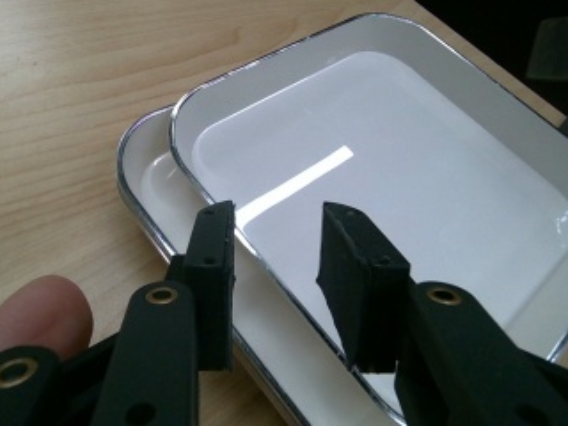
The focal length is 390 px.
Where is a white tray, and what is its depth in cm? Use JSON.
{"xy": [361, 119], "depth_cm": 19.6}
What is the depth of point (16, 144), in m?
0.15
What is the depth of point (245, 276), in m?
0.12
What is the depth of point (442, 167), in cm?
19.3
